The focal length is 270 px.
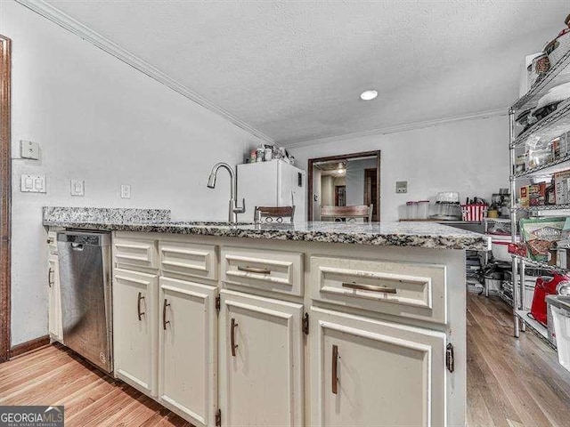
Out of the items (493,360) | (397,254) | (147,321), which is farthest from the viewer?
(493,360)

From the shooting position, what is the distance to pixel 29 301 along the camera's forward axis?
1707 millimetres

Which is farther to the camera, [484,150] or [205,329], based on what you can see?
[484,150]

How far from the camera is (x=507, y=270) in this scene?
295 cm

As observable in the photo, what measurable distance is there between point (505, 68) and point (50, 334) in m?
4.27

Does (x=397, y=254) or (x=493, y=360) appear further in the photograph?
(x=493, y=360)

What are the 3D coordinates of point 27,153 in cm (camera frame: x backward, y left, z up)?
(-169, 162, 38)

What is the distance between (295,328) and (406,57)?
252cm

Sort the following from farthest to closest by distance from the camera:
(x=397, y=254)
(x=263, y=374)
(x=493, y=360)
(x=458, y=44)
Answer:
(x=458, y=44), (x=493, y=360), (x=263, y=374), (x=397, y=254)

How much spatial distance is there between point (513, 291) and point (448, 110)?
7.97 ft

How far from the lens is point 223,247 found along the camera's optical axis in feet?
3.20

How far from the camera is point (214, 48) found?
88.8 inches

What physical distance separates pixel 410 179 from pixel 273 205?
208 centimetres

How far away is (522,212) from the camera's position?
2.34 metres

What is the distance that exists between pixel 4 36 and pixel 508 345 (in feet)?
12.5

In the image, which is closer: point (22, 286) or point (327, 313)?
point (327, 313)

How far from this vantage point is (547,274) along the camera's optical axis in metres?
2.45

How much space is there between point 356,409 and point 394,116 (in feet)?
12.2

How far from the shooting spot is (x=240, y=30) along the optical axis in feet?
6.73

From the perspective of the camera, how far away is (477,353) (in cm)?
177

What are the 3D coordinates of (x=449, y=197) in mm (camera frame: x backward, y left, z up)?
(-3578, -2192, 208)

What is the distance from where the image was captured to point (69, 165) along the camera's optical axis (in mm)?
1945

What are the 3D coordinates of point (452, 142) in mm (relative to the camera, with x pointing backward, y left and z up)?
(-3748, -2345, 989)
